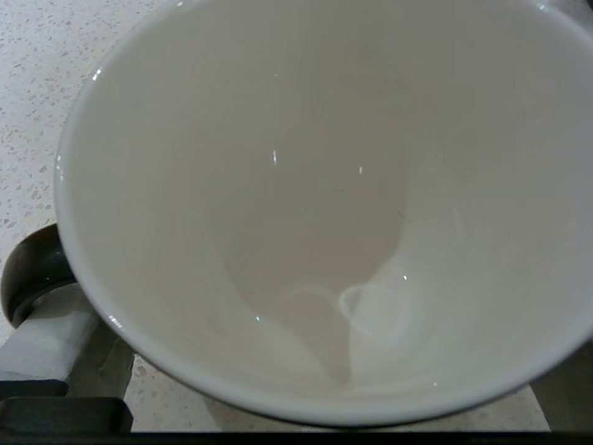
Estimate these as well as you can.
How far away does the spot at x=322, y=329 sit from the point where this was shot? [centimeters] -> Roughly 14.7 cm.
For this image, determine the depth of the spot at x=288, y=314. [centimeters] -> Roughly 14.8 cm.
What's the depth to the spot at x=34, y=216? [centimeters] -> Roughly 17.9 cm.
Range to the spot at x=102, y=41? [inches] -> Roughly 9.4 in.
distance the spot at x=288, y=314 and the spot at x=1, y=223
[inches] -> Roughly 5.5 in.
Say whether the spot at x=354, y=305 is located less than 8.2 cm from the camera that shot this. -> No.
